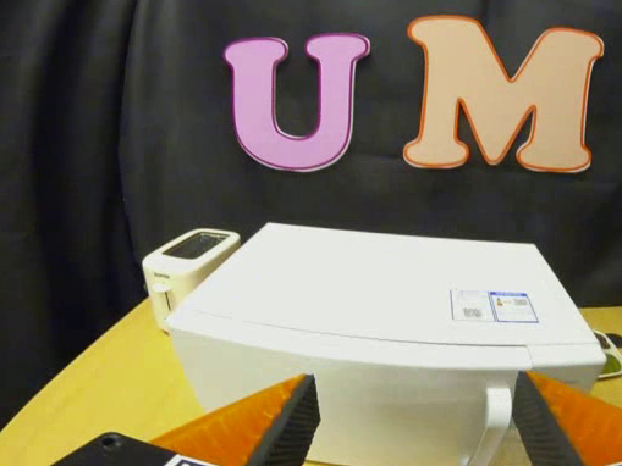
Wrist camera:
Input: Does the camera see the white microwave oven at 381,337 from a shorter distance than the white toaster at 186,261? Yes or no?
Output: yes
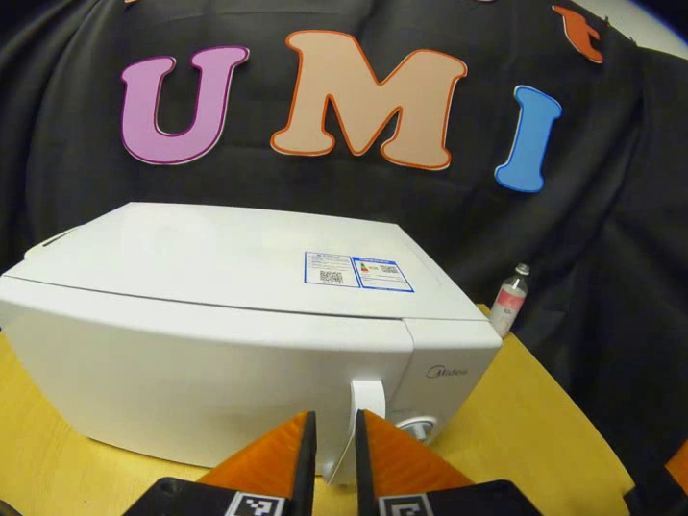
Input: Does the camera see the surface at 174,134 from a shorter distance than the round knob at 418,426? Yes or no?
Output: no
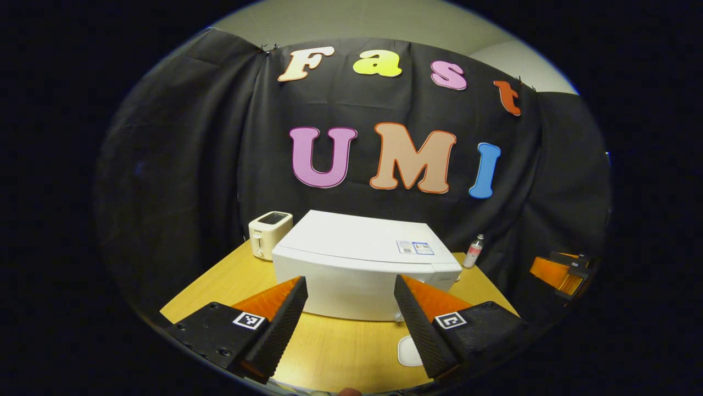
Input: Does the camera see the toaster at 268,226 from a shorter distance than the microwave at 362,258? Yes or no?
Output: no
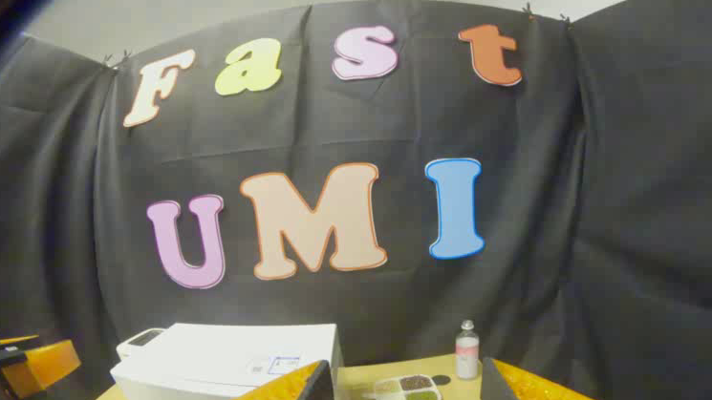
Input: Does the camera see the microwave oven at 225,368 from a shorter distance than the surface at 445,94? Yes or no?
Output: yes
